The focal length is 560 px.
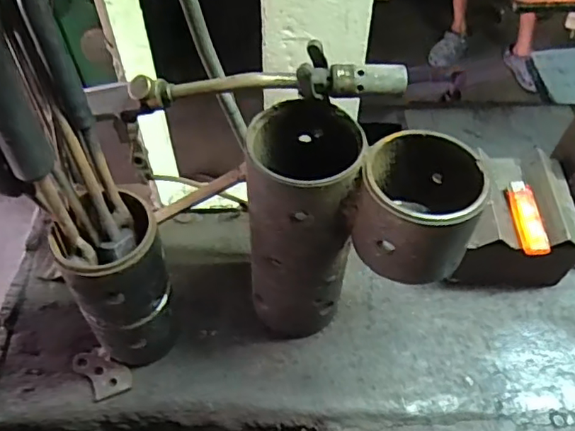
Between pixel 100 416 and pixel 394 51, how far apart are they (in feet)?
7.717

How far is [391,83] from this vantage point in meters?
0.410

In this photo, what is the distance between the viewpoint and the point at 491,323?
0.569 metres

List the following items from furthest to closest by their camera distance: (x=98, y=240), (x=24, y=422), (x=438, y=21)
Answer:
(x=438, y=21) > (x=24, y=422) > (x=98, y=240)

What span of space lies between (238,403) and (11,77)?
1.116ft

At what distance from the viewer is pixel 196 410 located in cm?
52.2

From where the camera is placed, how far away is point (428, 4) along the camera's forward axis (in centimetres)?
240.0

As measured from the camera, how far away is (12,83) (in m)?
0.333

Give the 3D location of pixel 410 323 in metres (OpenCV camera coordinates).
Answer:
(0.125, 0.111, 0.567)

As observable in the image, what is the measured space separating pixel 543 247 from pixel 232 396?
0.326 metres

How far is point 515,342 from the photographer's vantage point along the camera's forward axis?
55.6 centimetres

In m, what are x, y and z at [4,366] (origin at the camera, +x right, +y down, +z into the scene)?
(-0.275, 0.147, 0.538)

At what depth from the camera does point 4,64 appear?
328mm

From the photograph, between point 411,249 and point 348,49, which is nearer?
point 411,249

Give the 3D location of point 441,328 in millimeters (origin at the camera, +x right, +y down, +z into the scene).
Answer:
(157, 115, 566)

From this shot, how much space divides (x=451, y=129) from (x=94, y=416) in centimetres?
69.1

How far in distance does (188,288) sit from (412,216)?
0.300m

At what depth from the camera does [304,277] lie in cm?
47.6

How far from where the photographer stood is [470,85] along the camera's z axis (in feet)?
7.238

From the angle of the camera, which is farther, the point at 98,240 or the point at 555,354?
the point at 555,354

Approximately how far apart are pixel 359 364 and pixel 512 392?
0.145 metres

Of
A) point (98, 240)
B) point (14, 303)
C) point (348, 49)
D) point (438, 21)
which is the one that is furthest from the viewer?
point (438, 21)

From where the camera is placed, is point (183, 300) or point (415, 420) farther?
point (183, 300)
